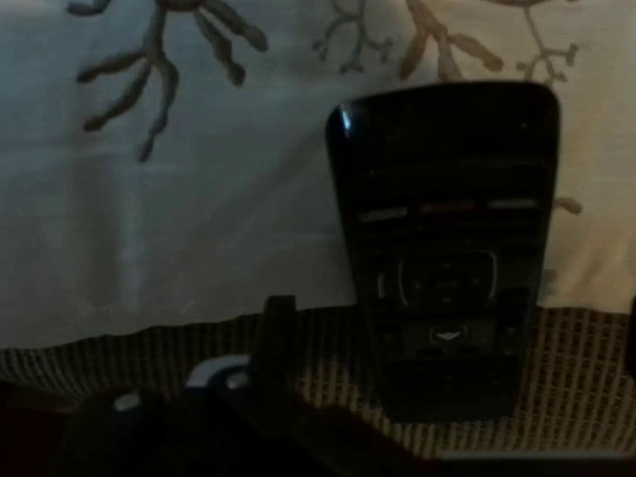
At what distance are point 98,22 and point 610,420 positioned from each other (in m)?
0.230

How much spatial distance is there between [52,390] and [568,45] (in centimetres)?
25.1

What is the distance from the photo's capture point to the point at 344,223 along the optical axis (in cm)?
15.0

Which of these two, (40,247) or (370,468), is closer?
(370,468)

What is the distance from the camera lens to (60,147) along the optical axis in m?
0.168

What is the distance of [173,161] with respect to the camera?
0.169 meters

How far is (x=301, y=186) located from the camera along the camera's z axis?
6.75 inches

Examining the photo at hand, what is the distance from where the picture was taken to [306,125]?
168 millimetres

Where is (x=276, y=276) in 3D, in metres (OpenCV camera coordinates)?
(-0.012, 0.011, 0.183)

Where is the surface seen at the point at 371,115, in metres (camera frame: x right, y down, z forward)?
(0.012, -0.027, 0.137)

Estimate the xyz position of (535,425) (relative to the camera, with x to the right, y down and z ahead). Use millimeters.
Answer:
(89, 76, 246)

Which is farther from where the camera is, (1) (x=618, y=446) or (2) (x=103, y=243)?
(1) (x=618, y=446)

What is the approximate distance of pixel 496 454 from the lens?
0.269 m

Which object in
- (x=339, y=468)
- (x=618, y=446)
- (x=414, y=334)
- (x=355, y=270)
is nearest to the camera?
(x=339, y=468)

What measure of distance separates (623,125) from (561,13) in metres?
0.035

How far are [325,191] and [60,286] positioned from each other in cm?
8.0

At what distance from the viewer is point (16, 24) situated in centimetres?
16.8

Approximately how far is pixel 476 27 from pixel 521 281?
2.76 inches

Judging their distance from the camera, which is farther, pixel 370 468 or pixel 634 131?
pixel 634 131

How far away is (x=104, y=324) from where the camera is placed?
0.190m

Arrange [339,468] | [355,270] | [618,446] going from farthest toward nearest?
[618,446] > [355,270] > [339,468]

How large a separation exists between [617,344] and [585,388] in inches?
0.87

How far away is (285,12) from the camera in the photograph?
0.544 feet
